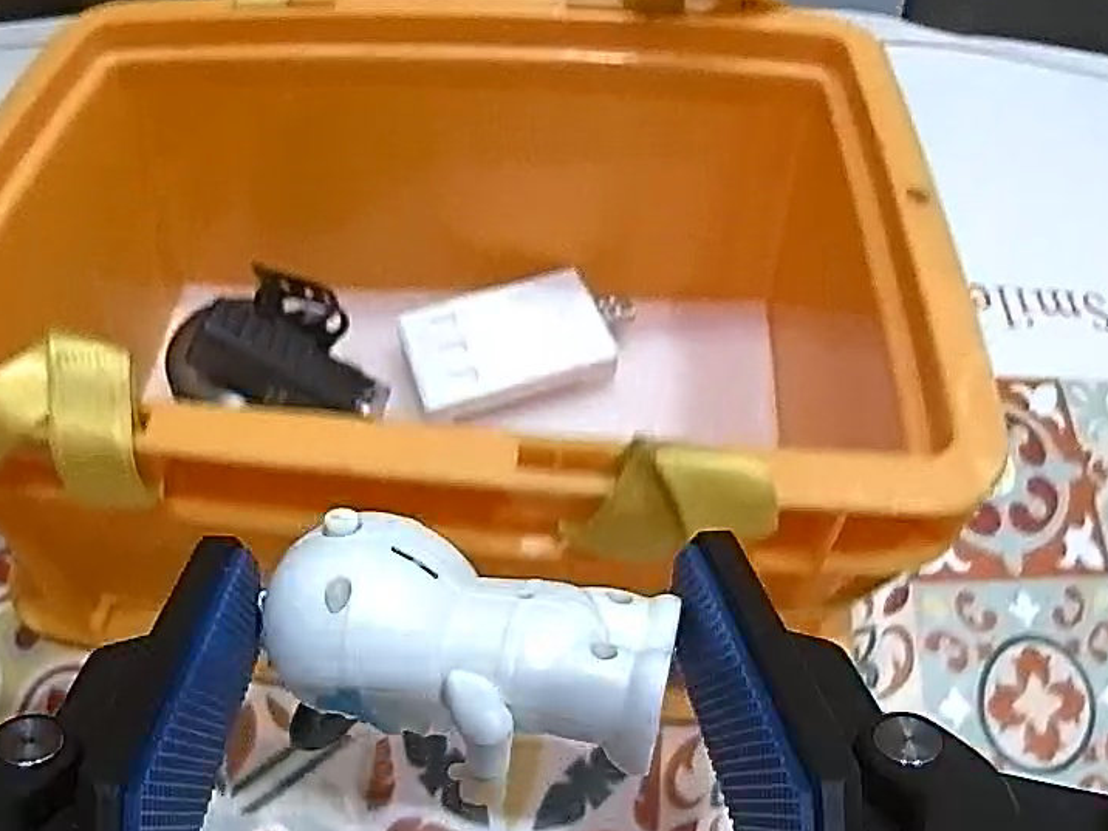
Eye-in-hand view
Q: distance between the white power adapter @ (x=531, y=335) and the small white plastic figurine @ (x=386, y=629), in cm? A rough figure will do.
Close to 26 cm.

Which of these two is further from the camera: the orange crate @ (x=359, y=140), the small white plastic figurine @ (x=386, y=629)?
The orange crate, by depth.

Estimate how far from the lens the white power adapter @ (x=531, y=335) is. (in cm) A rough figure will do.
It's roughly 36 cm from the lens.

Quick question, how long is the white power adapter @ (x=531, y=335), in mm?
I'd guess 78 mm.

